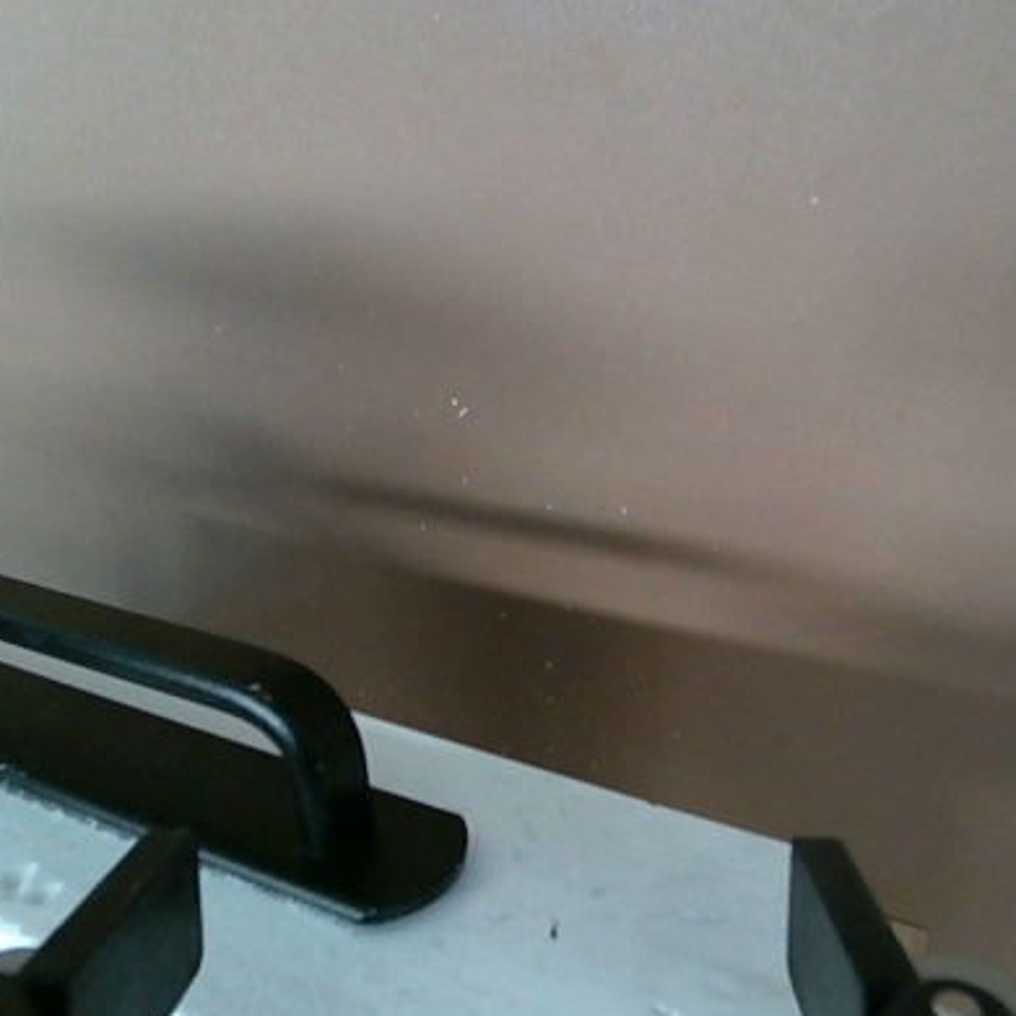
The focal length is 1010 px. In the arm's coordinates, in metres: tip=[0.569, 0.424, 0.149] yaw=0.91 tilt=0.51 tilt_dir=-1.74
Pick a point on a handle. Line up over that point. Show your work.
Handle: pixel (71, 645)
Going straight down, the gripper lands at: (751, 543)
Gap right in the image ≈ -0.098 m
Gap up in the image ≈ 0.017 m (as if seen from straight overhead; perspective puts the point's pixel below the landing spot)
Image right, in the arm's axes = (cos(yaw), sin(yaw)) = (cos(0.91), sin(0.91)) = (0.614, 0.790)
Image up, in the arm's axes = (-sin(yaw), cos(yaw)) = (-0.790, 0.614)
Move = gap right × image right + gap up × image up = -0.098 × (0.614, 0.790) + 0.017 × (-0.790, 0.614) = (-0.074, -0.067) m
New position = tip + move = (0.569, 0.424) + (-0.074, -0.067) = (0.495, 0.357) m
Distance to move = √((-0.074)² + (-0.067)²) = 0.100 m
Lined up already (within 0.02 m)? 0.100 ≥ 0.02, so no
